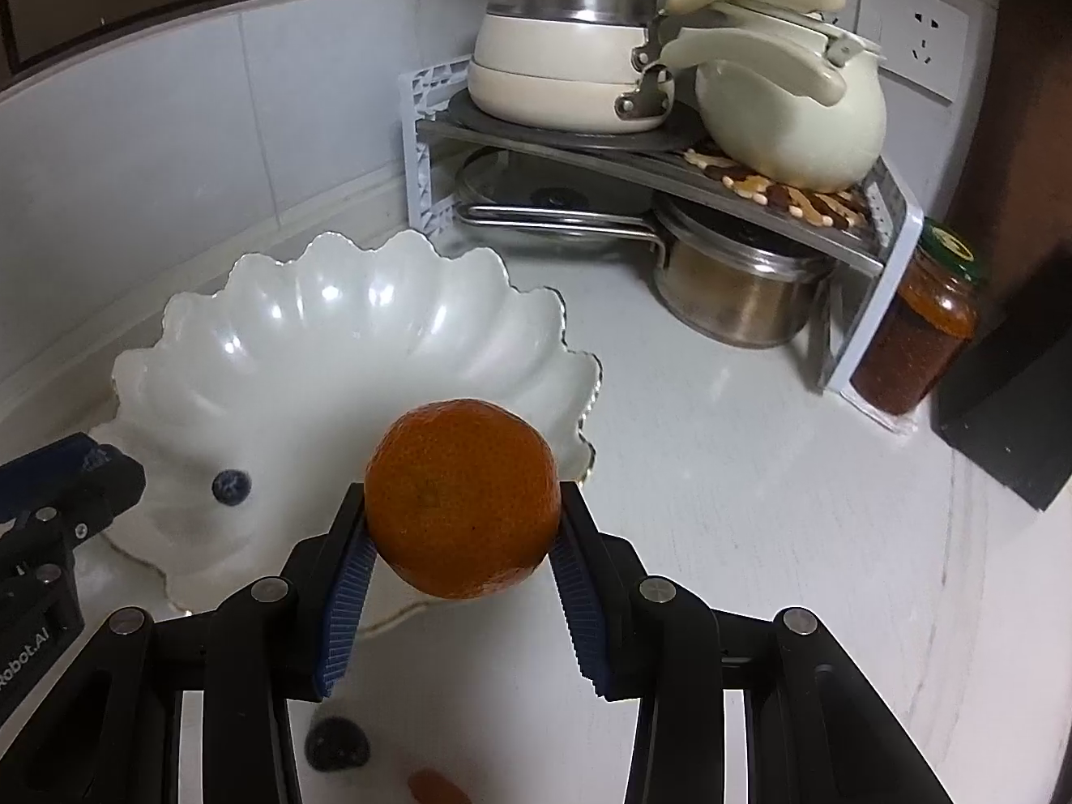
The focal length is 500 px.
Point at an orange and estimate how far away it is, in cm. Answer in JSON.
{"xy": [463, 497], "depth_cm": 9.2}
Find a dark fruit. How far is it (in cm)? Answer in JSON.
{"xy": [338, 744], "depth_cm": 15.7}
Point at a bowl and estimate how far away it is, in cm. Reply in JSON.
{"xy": [326, 306], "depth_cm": 34.8}
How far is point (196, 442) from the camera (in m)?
0.279
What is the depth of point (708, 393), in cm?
32.5
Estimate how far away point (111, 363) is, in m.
0.322
